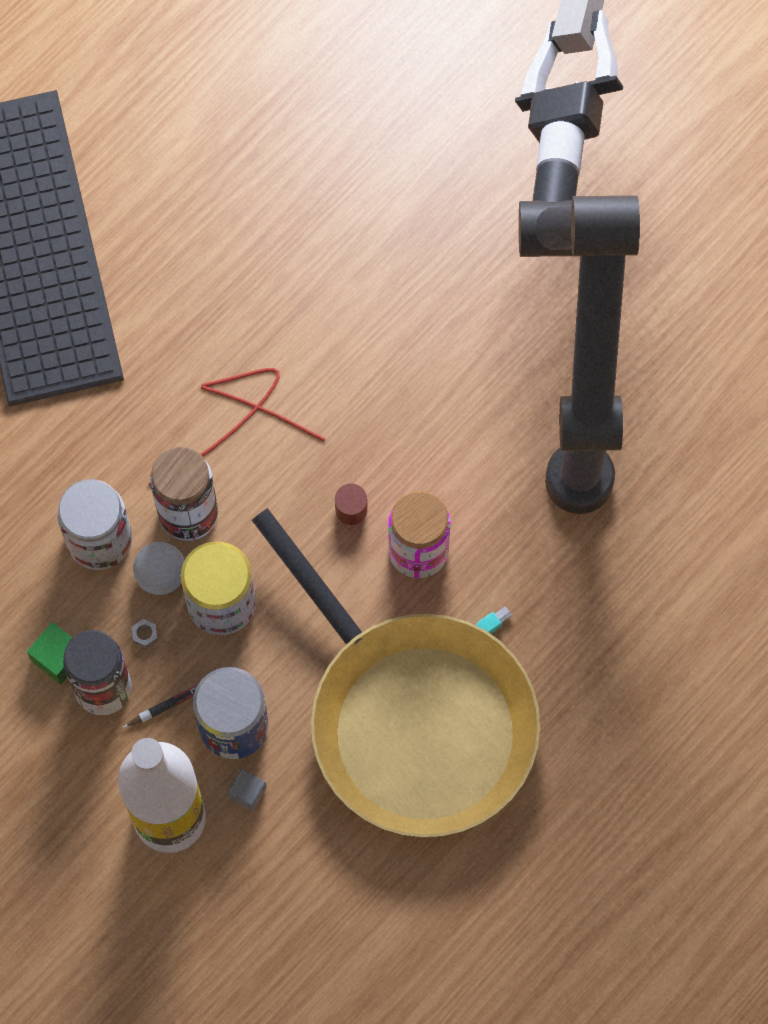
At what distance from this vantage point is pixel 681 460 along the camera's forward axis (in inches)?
125.51

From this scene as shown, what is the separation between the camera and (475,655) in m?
3.107

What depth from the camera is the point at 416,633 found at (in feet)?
10.184

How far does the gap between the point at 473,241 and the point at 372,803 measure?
652 mm

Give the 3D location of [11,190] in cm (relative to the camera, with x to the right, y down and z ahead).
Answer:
(-41.8, -36.0, 326.8)

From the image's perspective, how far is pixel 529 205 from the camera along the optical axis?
2.957 meters

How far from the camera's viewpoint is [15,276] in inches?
127.42

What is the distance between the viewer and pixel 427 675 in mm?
3111

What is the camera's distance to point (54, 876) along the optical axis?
3050 millimetres

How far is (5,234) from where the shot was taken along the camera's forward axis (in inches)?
128.02

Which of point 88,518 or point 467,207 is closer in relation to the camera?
point 88,518

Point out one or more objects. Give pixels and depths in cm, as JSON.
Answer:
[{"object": "can", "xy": [231, 713], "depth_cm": 299.0}, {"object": "plug", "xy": [494, 620], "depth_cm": 311.8}]

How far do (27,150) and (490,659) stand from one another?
78.6 centimetres

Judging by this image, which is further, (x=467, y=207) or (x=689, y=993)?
(x=467, y=207)

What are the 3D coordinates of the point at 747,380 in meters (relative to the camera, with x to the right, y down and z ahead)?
(0.401, -0.145, 3.216)

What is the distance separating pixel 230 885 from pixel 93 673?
273mm

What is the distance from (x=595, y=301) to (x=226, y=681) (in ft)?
1.820
